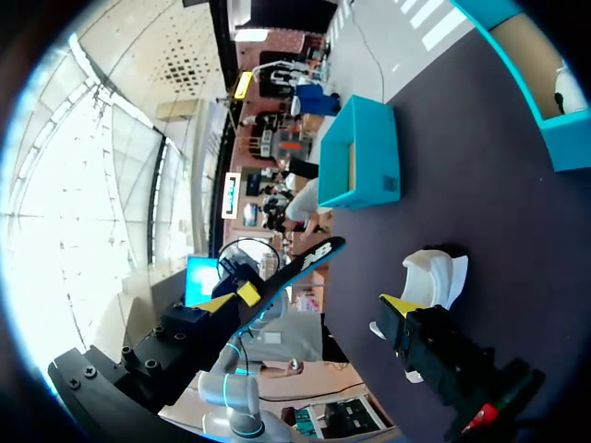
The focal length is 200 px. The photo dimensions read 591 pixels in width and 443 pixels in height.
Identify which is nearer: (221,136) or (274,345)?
(274,345)

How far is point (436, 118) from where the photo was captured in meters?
0.318

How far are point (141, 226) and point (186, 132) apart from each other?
3.358 m

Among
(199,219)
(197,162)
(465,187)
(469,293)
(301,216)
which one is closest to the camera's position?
(469,293)

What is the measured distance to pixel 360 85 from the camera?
7.414ft

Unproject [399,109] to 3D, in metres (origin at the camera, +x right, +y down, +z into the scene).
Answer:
(0.267, -0.346, 0.449)

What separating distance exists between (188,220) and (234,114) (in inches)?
165.66

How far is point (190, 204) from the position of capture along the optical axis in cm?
581.8

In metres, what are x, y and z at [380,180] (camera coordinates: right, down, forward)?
(0.183, -0.118, 0.460)

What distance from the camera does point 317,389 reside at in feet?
7.669

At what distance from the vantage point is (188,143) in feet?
17.123

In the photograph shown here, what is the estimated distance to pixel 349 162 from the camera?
2.675ft

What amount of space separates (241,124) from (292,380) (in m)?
7.744

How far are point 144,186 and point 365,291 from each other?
243.99 inches

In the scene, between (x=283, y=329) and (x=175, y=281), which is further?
(x=175, y=281)

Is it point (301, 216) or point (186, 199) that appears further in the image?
point (186, 199)

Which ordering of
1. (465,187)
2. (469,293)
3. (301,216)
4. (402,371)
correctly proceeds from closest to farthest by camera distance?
(469,293)
(465,187)
(402,371)
(301,216)

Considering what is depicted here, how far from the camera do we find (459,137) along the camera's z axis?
0.266m

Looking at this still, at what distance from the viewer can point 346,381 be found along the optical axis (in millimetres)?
2140

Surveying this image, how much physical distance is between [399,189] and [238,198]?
6.859 meters

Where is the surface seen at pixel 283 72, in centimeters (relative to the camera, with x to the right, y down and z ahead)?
(-69.1, -421.6, 403.4)

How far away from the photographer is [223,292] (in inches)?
13.05

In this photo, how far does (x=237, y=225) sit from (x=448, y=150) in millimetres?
6947
